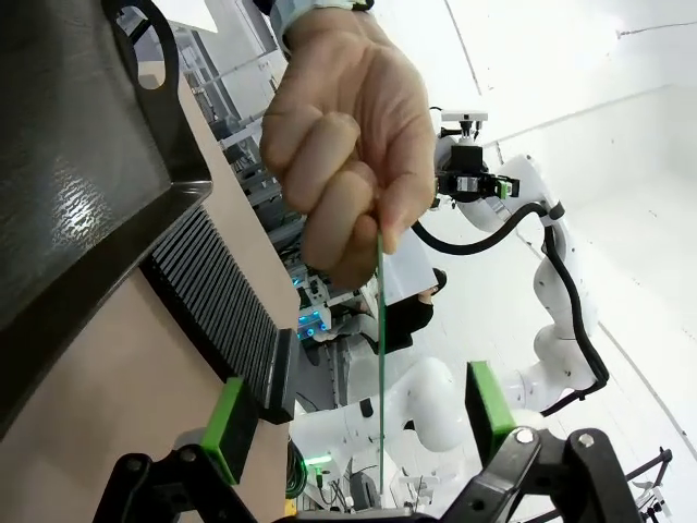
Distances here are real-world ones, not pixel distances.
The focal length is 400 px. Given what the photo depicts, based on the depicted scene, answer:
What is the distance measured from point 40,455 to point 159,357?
7.30 inches

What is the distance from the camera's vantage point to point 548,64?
11.934ft

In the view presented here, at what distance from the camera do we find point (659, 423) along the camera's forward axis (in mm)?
2237

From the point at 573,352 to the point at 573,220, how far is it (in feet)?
14.911

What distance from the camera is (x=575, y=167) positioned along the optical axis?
4.338 m

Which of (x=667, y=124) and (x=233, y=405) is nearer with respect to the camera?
(x=233, y=405)

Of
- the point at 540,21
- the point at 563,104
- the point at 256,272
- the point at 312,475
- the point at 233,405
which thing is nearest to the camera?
the point at 233,405

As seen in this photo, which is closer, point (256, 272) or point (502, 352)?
point (256, 272)

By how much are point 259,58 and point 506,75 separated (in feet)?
8.550

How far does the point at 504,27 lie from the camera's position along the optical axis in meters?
3.424

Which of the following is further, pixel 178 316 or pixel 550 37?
pixel 550 37

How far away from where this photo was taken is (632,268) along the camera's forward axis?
352.1cm

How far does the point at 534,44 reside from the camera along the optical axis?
138.38 inches

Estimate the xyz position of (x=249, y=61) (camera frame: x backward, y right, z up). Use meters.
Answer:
(-3.390, -0.963, 1.997)

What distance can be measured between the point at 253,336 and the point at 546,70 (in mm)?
4546

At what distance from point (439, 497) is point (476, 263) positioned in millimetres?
3952

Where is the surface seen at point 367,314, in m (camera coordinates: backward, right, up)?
(-3.324, 0.156, -0.398)

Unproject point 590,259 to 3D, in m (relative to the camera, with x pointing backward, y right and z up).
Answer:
(-3.884, 2.730, 0.085)

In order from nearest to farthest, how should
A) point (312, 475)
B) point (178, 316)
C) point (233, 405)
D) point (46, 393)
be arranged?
point (233, 405) → point (46, 393) → point (178, 316) → point (312, 475)

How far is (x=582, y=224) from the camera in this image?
14.260 ft

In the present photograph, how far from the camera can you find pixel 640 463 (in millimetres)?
2098

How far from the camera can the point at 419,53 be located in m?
3.580

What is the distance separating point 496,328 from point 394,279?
6.170 feet
